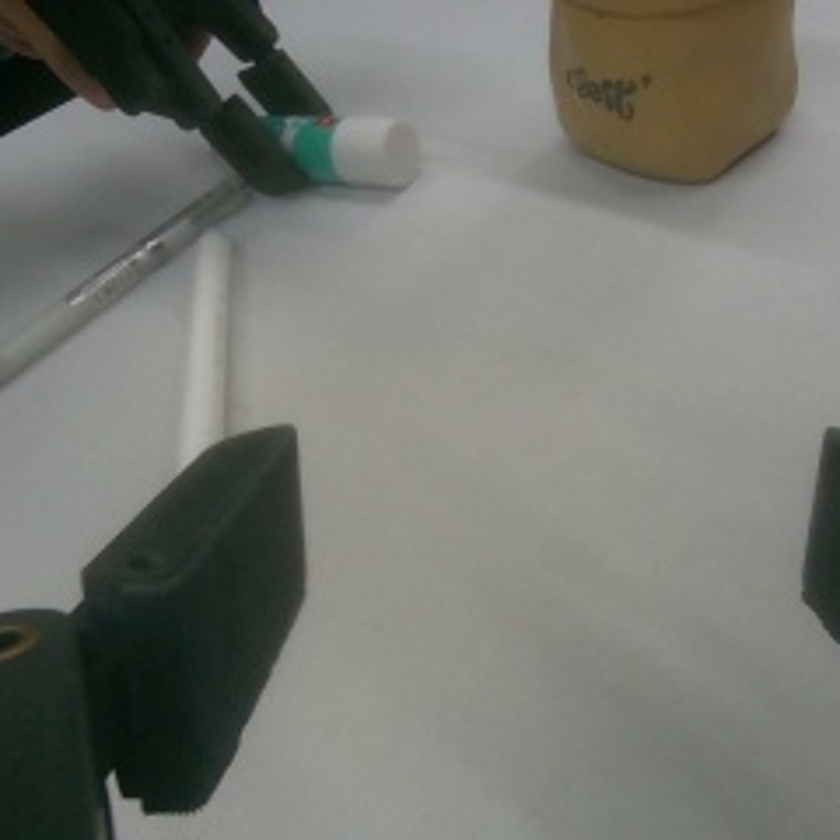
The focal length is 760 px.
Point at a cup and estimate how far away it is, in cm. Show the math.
Position in the image: (673, 82)
Edges: (554, 92), (796, 92)
Apparent size = 796 - 554 = 242 px
True size ~ 8.2 cm
Distance from the camera = focal length * true size / apparent size = 760 * 8.2 / 242 = 25.8 cm
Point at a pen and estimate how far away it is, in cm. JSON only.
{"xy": [92, 292], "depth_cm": 29.3}
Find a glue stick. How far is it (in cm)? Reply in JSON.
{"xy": [348, 152], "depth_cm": 29.7}
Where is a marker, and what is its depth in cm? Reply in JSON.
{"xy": [208, 351], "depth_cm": 25.0}
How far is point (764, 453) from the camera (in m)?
0.18
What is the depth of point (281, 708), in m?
0.17
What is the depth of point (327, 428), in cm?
22.3
